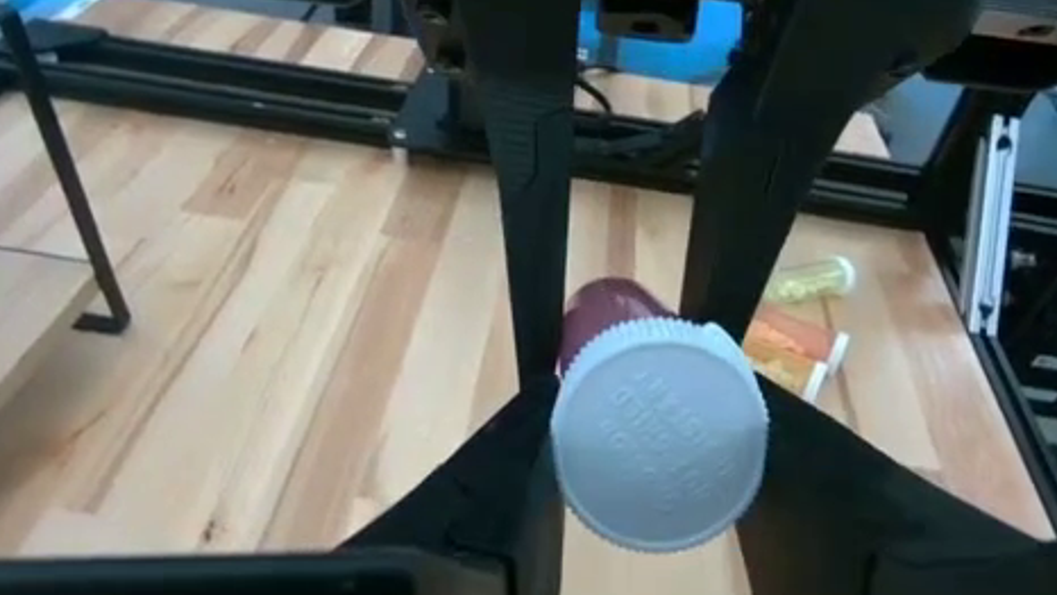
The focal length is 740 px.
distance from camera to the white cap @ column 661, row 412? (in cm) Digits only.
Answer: 8.4
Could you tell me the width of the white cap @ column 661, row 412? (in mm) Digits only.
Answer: 25
